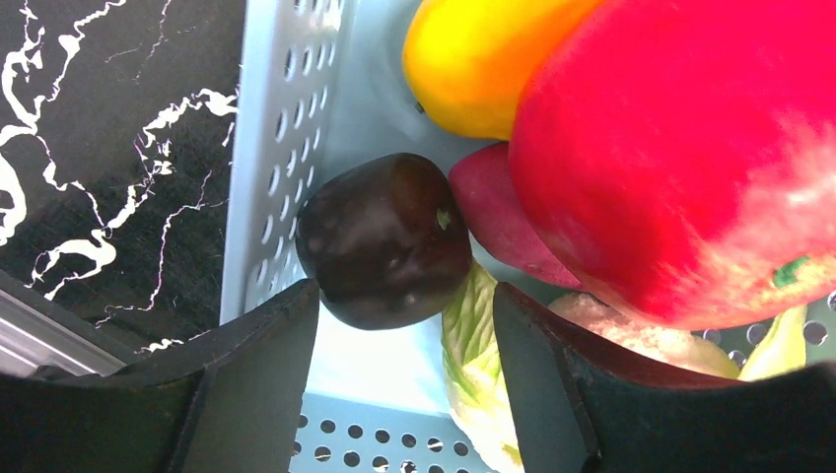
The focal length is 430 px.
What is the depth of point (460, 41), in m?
0.118
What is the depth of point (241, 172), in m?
0.097
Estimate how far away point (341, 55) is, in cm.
15.8
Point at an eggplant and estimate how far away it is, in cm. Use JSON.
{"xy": [384, 251], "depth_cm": 13.5}
